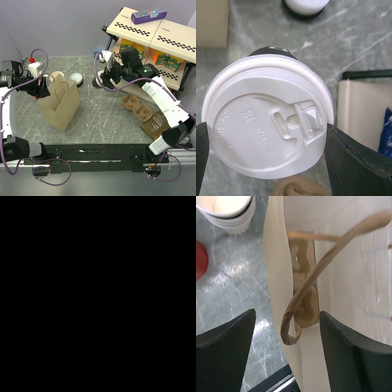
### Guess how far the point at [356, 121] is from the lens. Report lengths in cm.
45.6 cm.

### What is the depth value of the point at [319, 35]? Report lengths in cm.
48.9 cm.

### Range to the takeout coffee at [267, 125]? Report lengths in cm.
13.7 cm.

